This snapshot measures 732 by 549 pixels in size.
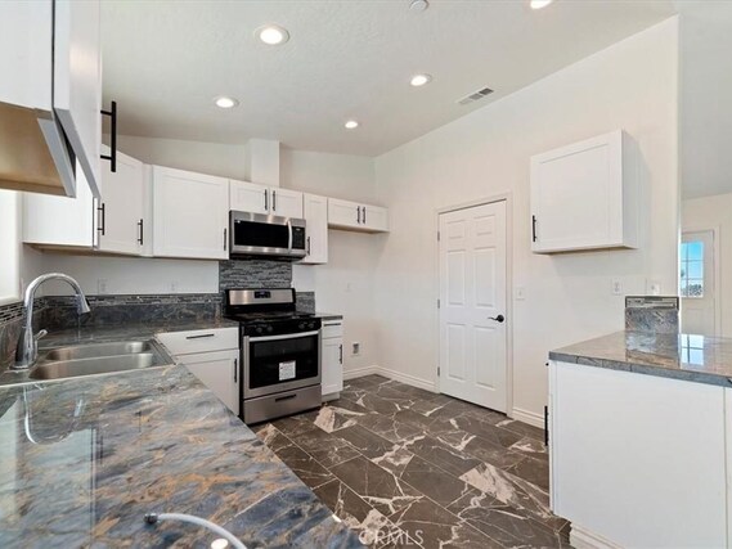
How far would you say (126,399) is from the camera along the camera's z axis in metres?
1.08

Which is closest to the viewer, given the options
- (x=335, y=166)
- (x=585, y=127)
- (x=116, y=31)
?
(x=116, y=31)

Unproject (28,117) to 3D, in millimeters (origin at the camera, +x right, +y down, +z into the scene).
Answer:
(-487, -227, 516)

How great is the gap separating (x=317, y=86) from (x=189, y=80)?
942 mm

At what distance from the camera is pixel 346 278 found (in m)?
4.49

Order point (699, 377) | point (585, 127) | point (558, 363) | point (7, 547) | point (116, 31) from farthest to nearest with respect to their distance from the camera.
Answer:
1. point (585, 127)
2. point (116, 31)
3. point (558, 363)
4. point (699, 377)
5. point (7, 547)

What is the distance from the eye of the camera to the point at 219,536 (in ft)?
1.55

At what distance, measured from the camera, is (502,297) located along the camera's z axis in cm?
325

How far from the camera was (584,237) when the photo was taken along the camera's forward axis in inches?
95.4

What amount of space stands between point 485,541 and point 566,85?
313 cm

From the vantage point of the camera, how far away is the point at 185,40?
2234 mm

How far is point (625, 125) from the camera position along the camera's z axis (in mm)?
2460

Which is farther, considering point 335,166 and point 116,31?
point 335,166

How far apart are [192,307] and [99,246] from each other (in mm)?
1120

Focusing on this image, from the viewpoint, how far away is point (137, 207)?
2.89 m

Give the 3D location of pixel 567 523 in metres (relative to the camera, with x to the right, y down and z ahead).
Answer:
(1.02, 1.26, 1.79)

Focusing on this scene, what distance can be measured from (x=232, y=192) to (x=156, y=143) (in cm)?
94

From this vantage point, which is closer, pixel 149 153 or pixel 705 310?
pixel 149 153

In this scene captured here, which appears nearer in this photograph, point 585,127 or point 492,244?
point 585,127

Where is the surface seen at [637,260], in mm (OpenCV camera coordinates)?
(1838, -97, 2396)

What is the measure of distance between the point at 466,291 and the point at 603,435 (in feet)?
6.92

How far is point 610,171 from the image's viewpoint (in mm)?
2315

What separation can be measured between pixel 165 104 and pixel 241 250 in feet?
4.37
